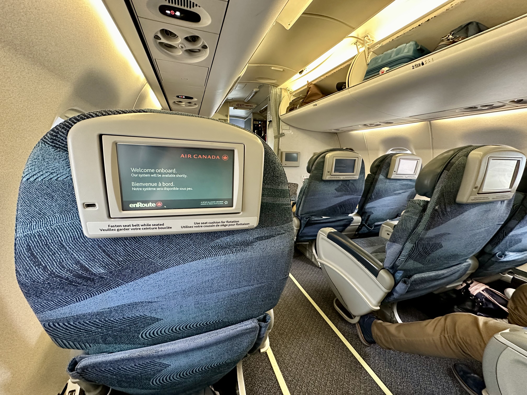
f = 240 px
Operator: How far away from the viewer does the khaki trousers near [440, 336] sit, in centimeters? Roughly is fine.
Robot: About 96 cm
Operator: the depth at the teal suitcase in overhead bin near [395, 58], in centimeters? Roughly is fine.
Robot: About 131 cm
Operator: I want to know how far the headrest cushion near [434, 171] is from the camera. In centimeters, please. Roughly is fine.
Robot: About 88 cm
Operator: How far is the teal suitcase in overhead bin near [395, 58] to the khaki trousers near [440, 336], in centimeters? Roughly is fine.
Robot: About 137 cm
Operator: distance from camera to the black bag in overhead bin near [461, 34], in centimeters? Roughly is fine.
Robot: About 113 cm
